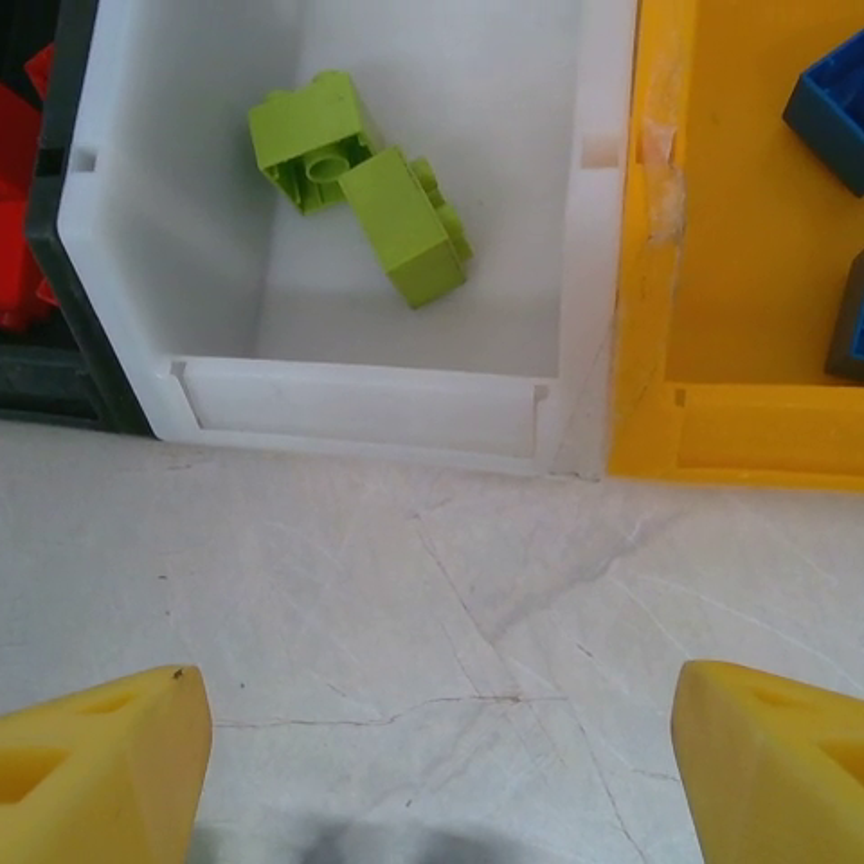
- If this photo were flipped top-to-bottom, on which side of centre would the orange bin at (830, 450) be: right or left?
- right
- Which side should I shove the orange bin at (830, 450) from, right or left, so it slides out of the frame across the more distant side edge?
- right
